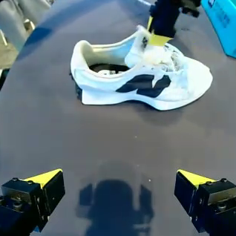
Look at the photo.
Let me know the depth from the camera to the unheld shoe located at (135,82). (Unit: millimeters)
257 mm.
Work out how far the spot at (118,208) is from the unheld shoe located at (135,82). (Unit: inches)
8.8 in.
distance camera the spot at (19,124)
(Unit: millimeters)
303 mm.
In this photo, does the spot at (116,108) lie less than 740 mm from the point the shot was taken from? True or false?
True.
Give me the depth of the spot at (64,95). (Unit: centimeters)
32.7 cm.
